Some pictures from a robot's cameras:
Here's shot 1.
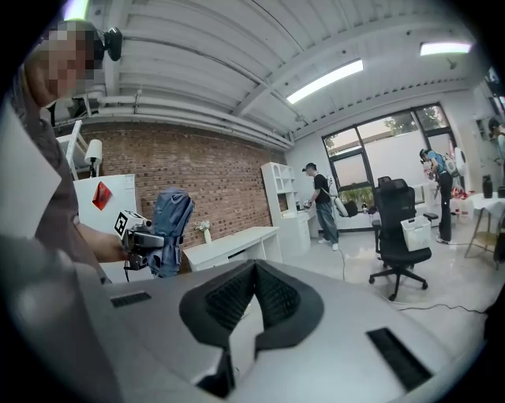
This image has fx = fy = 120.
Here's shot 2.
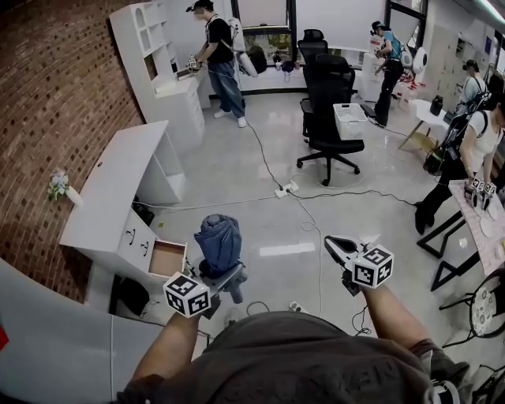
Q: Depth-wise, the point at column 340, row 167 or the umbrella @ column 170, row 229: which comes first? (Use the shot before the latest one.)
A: Of the two, the point at column 340, row 167 and the umbrella @ column 170, row 229, the one nearest the camera is the umbrella @ column 170, row 229.
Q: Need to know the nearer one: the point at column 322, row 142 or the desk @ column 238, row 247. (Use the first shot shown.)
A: For the point at column 322, row 142 versus the desk @ column 238, row 247, closer to the camera is the desk @ column 238, row 247.
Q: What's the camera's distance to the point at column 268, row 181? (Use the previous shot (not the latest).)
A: The camera's distance to the point at column 268, row 181 comes out to 2.42 m.
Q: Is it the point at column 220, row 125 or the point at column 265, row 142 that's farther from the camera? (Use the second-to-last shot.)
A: Between the point at column 220, row 125 and the point at column 265, row 142, the greater distance from the camera belongs to the point at column 265, row 142.
